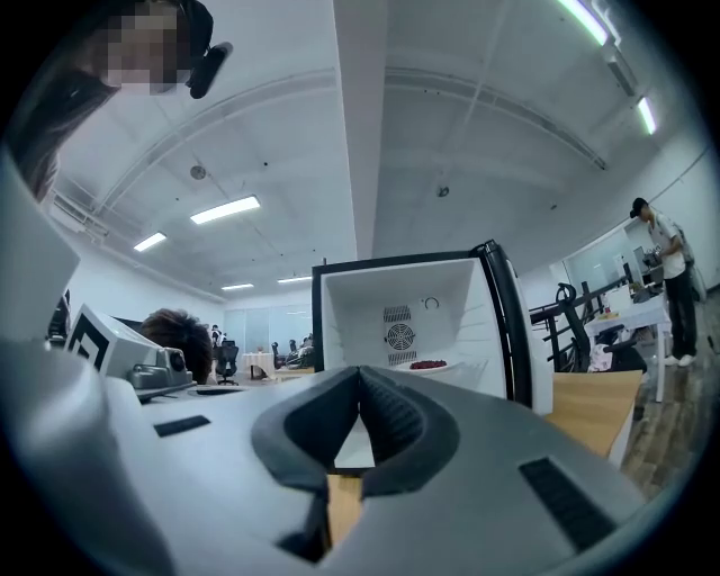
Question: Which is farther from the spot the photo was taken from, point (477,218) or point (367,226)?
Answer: Point (477,218)

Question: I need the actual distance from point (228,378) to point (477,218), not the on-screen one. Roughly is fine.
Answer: 6.9m

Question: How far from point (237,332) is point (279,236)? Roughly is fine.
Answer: 3.8m

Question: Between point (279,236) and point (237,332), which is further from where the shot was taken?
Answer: Point (237,332)

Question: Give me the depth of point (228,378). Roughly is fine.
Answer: 3.2m

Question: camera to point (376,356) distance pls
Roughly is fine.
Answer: 0.5m

